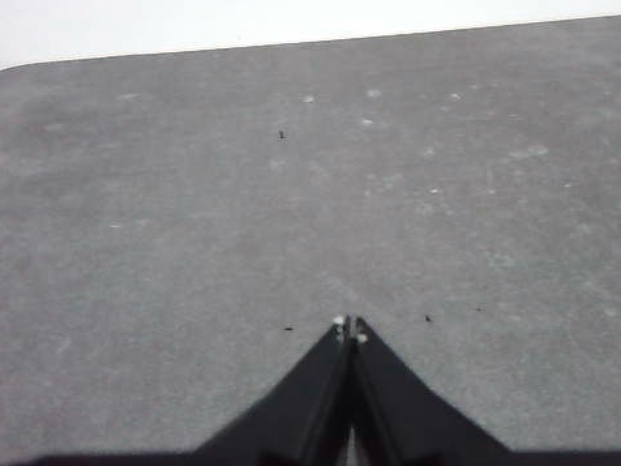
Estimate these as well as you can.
Can you tell how far the spot at (x=311, y=1) is from the camera? Answer: 28.9 in.
Camera-to-spot at (x=275, y=184) range? Answer: 17.8 in.
Roughly how much farther back than the spot at (x=471, y=320) is the spot at (x=564, y=236)? Answer: 2.1 in.
